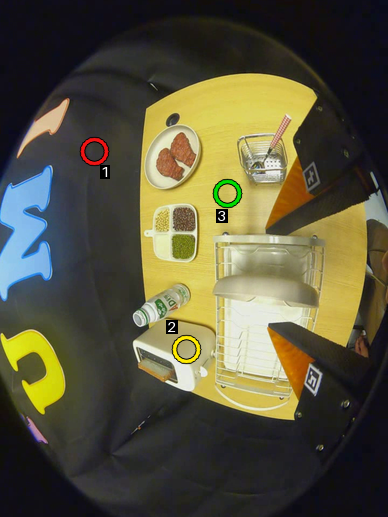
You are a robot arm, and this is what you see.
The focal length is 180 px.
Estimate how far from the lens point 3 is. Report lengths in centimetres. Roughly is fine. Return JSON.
{"value_cm": 40}
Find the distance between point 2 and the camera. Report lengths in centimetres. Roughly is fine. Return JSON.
{"value_cm": 38}
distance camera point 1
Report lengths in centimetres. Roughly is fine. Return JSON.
{"value_cm": 41}
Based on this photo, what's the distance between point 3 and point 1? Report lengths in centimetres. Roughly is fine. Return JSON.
{"value_cm": 52}
